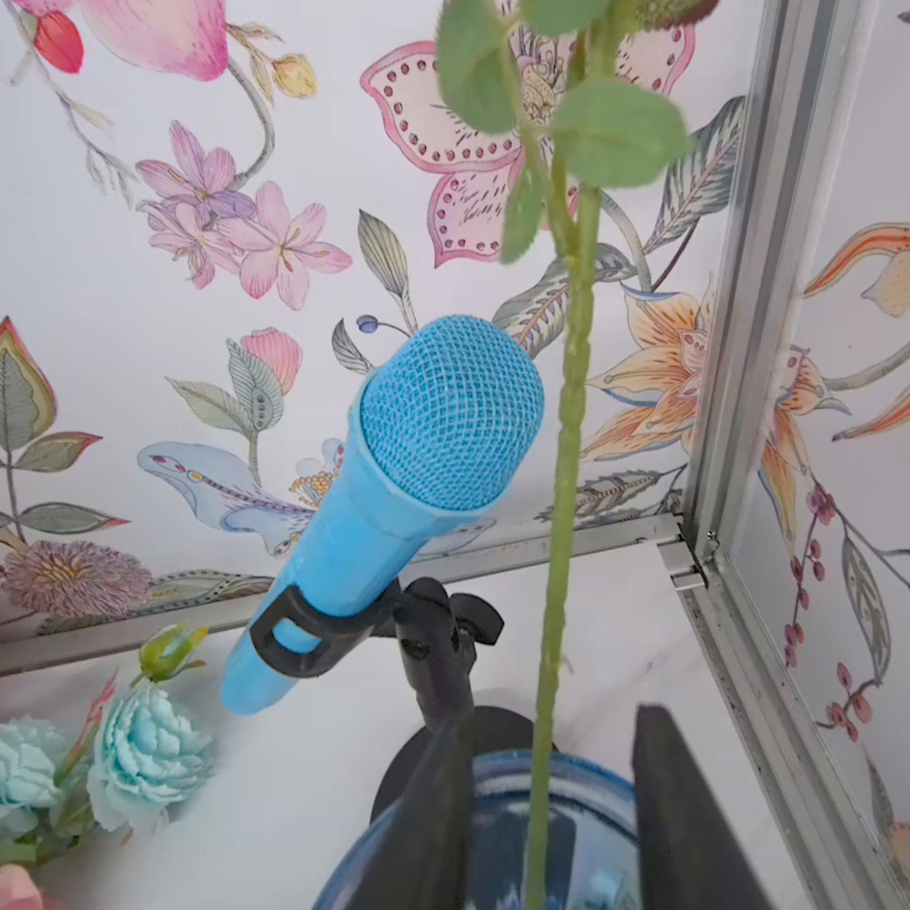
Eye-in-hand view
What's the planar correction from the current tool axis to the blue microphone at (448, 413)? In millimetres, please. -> Left 26 mm, up 17 mm.
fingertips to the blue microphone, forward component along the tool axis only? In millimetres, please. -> 75 mm.
